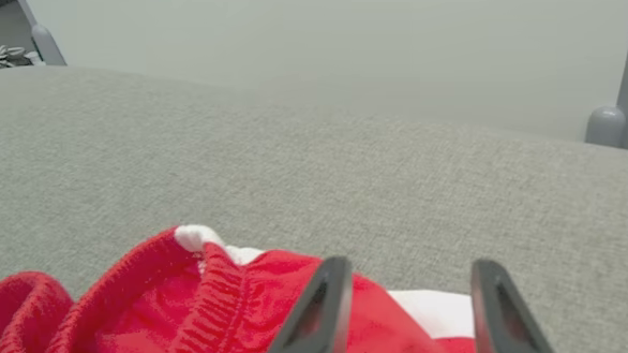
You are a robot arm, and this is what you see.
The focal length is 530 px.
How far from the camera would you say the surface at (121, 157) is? ~36 cm
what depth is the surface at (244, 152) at ~34 cm
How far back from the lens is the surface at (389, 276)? ~23 cm
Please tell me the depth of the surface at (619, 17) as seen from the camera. ~50 cm
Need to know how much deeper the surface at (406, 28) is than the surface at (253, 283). ~47 cm
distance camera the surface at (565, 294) ~20 cm
